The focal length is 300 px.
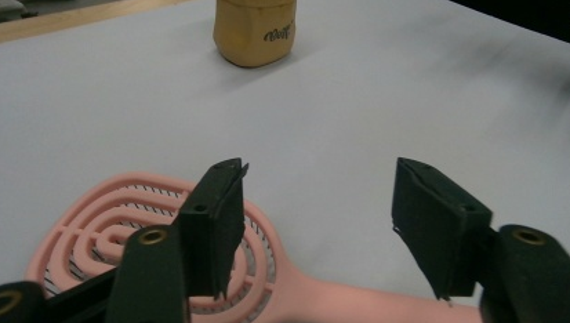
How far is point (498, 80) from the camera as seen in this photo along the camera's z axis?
340mm

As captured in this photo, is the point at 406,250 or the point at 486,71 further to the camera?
the point at 486,71

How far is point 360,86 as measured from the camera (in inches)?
12.01

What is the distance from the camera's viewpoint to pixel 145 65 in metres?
0.29

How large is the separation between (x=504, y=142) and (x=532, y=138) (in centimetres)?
3.2

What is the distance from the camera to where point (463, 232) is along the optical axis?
7.0 cm

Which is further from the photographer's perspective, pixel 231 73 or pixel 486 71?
pixel 486 71

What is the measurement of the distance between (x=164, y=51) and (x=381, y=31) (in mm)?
275

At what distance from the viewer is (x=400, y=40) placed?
0.39 metres

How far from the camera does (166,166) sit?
212mm

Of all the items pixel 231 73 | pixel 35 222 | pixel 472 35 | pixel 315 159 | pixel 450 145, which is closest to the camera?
pixel 35 222

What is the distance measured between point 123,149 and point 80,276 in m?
0.11

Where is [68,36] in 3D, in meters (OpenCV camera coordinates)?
(-0.229, -0.132, 0.316)

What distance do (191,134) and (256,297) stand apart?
0.14m

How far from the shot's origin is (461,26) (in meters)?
0.43

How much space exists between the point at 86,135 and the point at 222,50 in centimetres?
14.8

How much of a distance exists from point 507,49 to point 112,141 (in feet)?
1.58

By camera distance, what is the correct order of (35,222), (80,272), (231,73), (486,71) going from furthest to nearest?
(486,71), (231,73), (35,222), (80,272)

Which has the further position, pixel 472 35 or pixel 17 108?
pixel 472 35

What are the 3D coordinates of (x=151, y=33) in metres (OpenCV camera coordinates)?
(-0.150, -0.143, 0.336)

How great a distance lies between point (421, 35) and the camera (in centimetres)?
40.2

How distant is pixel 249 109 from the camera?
26.3 cm

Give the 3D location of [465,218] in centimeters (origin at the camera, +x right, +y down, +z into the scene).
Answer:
(4.2, 1.3, 6.9)
